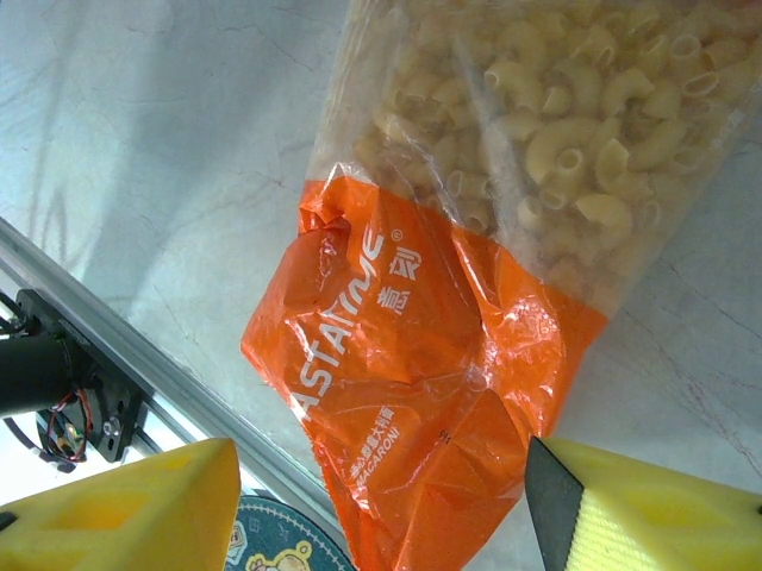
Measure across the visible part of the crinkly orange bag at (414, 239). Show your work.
Real size ≈ 13.9 cm
Edge pixels: (300, 202), (617, 306)
Size in the image = sqrt((617 - 300)^2 + (306 - 202)^2) = 334 px
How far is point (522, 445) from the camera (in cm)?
17.0
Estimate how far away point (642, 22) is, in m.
0.15
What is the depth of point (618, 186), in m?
0.15
